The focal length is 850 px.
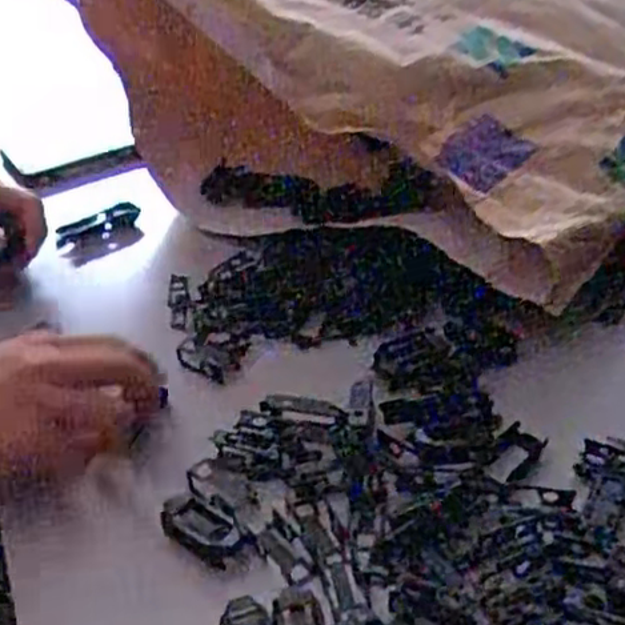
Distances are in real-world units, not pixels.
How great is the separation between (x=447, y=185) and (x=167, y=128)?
0.918 feet

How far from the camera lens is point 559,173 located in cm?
60.6

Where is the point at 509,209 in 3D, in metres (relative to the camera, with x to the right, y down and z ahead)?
(0.131, -0.068, 0.563)

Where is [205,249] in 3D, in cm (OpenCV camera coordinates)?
(-8.8, -5.2, 70.2)

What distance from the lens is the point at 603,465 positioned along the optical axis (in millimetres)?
462

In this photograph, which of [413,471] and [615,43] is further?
[615,43]

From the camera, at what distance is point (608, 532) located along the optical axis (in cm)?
42.4

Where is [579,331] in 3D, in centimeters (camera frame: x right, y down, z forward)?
(17.4, 1.2, 55.2)

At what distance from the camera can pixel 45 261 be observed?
66.6cm

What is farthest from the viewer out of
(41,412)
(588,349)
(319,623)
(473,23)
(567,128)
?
(473,23)

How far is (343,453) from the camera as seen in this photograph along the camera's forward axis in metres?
0.468

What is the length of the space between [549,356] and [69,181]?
1.471ft

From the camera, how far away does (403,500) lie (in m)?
0.443

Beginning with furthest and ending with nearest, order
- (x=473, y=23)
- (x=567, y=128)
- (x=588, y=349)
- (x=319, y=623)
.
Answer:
(x=473, y=23) > (x=567, y=128) > (x=588, y=349) > (x=319, y=623)

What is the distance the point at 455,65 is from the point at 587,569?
401mm

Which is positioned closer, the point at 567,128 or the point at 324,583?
the point at 324,583

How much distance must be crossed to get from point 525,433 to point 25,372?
0.910 ft

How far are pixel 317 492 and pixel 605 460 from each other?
16.0 centimetres

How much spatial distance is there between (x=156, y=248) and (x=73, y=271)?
0.250ft

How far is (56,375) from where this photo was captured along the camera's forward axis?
438mm

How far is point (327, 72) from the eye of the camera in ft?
2.137

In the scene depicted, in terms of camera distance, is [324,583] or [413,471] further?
[413,471]

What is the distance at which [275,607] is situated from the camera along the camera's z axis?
0.388 metres
